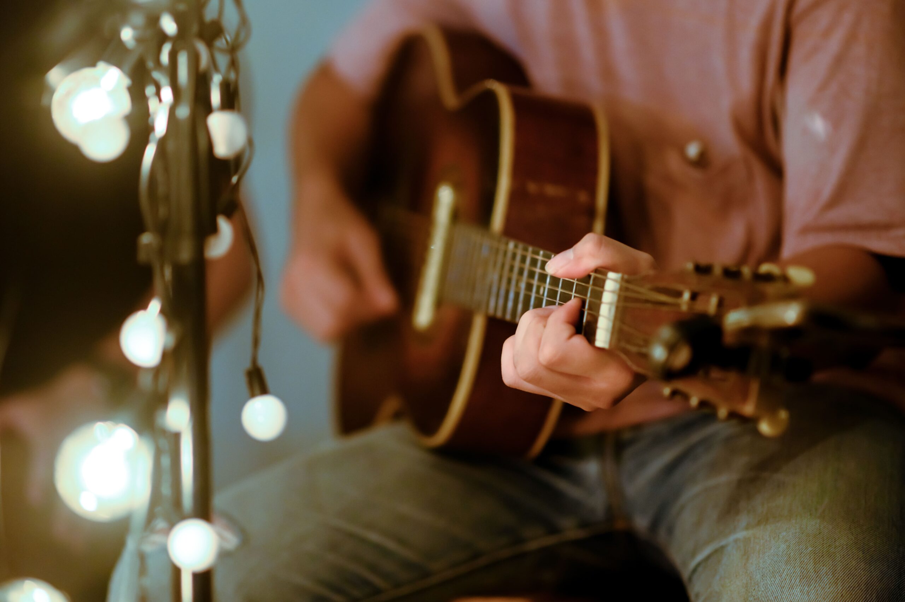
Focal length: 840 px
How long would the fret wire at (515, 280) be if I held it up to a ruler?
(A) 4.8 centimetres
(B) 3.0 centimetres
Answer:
A
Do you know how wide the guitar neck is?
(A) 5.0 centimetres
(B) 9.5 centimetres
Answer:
A
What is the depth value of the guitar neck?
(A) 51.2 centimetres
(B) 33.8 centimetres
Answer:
A
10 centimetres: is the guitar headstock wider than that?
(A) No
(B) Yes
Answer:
A
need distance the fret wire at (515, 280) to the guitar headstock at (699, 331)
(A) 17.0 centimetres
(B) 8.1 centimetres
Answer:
A
